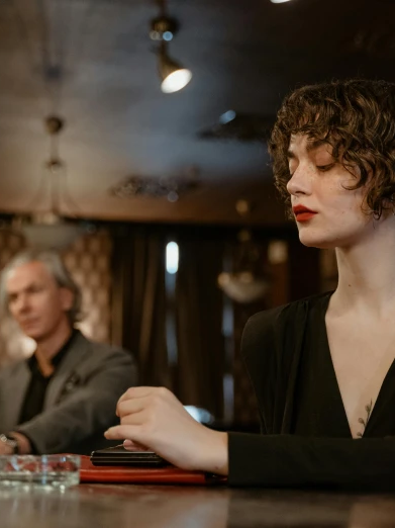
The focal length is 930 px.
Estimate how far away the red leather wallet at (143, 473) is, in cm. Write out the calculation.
Edge pixels: (80, 468), (225, 481)
Actual span across the view ≈ 18.0 cm
Span in pixels = √((225 - 80)² + (481 - 468)²) = 146 px
Distance from the camera = focal length × actual span / span in pixels = 930 × 18.0 / 146 = 114.7 cm
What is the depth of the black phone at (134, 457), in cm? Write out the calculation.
Edge pixels: (90, 460), (168, 461)
Actual span across the view ≈ 10.4 cm
Span in pixels = √((168 - 90)² + (461 - 460)²) = 78 px
Distance from the camera = focal length × actual span / span in pixels = 930 × 10.4 / 78 = 124.0 cm
